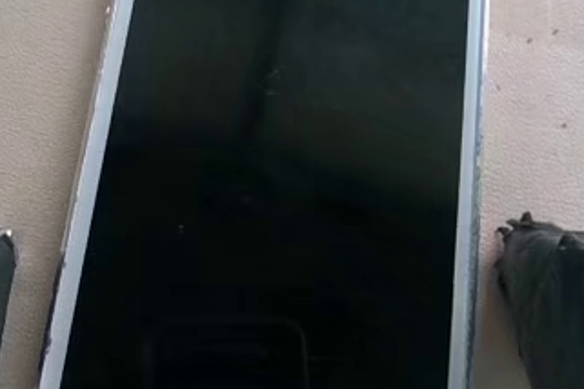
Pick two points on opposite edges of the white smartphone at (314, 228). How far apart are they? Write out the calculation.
Physical size ≈ 5.8 cm
Edge pixels: (72, 205), (478, 244)
Size in pixels = sqrt((478 - 72)^2 + (244 - 205)^2) = 408 px
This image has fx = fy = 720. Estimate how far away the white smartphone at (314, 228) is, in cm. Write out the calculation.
Depth = focal length * physical size / size in pixels = 720 * 5.8 / 408 = 10.2 cm
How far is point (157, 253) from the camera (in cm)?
10.0
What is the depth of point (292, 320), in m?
0.097
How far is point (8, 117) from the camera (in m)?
0.113
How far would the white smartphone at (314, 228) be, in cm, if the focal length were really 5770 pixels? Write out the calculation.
Depth = focal length * physical size / size in pixels = 5770 * 5.8 / 408 = 82.0 cm
